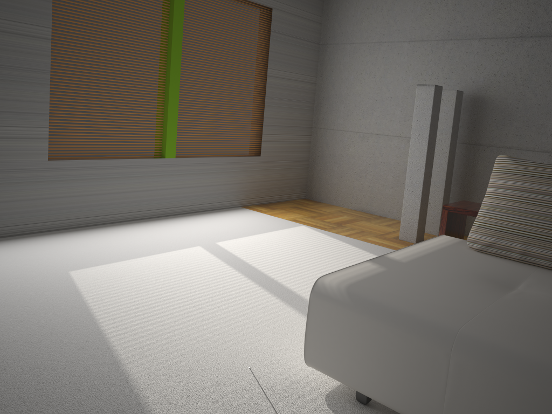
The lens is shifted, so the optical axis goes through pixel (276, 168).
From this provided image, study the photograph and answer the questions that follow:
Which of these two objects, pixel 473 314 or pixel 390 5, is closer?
pixel 473 314

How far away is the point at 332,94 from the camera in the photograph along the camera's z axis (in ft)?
22.6

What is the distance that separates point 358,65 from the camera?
6.59 m

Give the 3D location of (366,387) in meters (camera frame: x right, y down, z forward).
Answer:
(0.39, 0.93, 2.03)

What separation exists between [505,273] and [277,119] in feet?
14.2

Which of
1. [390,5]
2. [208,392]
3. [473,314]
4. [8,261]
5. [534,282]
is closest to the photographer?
[473,314]

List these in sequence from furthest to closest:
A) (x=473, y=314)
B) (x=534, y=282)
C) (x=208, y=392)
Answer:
(x=534, y=282) → (x=208, y=392) → (x=473, y=314)

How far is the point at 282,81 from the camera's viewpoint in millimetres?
6515

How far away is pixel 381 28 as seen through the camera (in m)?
6.34

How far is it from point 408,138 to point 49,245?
4.31 metres

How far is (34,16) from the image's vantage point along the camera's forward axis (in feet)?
13.3

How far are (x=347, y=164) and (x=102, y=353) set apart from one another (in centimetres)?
486

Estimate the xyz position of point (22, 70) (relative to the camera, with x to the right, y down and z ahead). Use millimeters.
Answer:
(-2148, -835, 4036)

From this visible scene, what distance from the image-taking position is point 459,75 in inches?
224

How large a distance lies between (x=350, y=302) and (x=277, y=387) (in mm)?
558

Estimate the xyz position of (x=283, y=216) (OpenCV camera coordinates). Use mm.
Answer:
(97, 590, 5911)

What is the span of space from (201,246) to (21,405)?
246 cm

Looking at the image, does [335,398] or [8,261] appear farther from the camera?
[8,261]

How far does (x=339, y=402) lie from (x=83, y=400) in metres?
1.11

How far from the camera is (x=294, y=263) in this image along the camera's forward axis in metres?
4.09

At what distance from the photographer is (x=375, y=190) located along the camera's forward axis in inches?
255

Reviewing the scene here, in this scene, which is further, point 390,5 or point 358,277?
point 390,5

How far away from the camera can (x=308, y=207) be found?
21.6 ft
